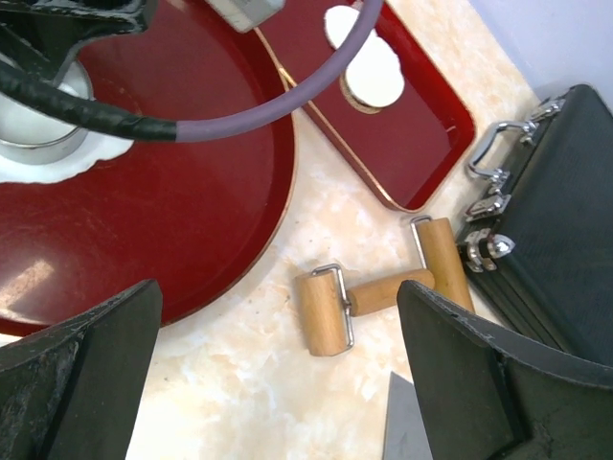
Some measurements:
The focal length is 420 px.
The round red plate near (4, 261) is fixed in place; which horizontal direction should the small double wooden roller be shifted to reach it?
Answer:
Left
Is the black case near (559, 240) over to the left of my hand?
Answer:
Nope
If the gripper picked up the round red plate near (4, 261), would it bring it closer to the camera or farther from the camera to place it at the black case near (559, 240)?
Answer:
Farther
